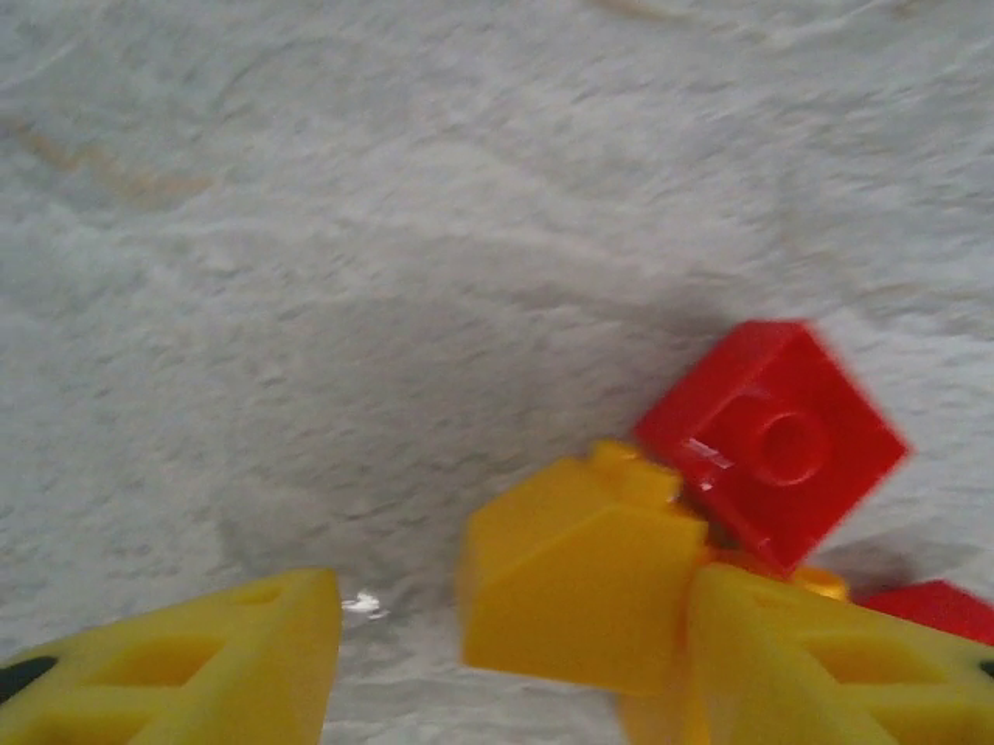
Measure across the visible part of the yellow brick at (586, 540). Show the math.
Actual size ≈ 4.0 cm
Opposite edges: (560, 680), (606, 443)
Size in pixels = sqrt((606 - 560)^2 + (680 - 443)^2) = 241 px
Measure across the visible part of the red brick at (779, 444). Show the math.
Actual size ≈ 3.6 cm
Opposite edges: (699, 362), (847, 513)
Size in pixels = sqrt((847 - 699)^2 + (513 - 362)^2) = 211 px
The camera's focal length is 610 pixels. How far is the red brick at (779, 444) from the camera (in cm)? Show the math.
Distance from the camera = focal length * actual size / size in pixels = 610 * 3.6 / 211 = 10.4 cm
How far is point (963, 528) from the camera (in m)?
0.134
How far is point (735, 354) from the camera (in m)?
0.109
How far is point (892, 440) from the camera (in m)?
0.103
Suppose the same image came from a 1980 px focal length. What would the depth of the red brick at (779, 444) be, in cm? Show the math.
Distance from the camera = focal length * actual size / size in pixels = 1980 * 3.6 / 211 = 33.8 cm
